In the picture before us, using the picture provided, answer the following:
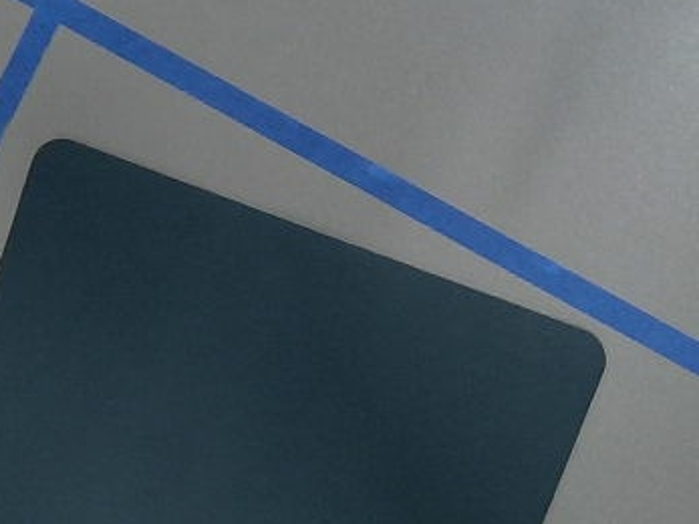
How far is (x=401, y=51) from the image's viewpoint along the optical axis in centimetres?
31.5

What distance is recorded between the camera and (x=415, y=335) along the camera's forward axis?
0.319 metres

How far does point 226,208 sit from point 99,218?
1.77 inches

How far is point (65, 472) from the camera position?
32.7 cm

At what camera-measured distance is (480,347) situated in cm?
31.8

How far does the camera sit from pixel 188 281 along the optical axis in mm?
322

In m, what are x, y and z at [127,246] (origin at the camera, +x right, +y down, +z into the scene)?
(-0.077, -0.005, 0.323)

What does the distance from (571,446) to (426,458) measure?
0.049 m

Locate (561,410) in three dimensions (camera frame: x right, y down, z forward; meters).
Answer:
(0.072, 0.050, 0.317)

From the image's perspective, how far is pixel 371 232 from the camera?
1.045 feet

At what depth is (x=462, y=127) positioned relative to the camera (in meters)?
0.316

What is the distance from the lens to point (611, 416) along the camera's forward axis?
31.7 centimetres

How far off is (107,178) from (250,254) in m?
0.057

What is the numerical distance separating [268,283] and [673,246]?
0.136 metres

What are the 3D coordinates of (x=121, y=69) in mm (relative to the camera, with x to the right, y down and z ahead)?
(-78, -66, 320)

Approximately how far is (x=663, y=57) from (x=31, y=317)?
0.232 metres

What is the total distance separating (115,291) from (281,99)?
0.088m

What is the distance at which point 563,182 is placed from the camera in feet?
1.032
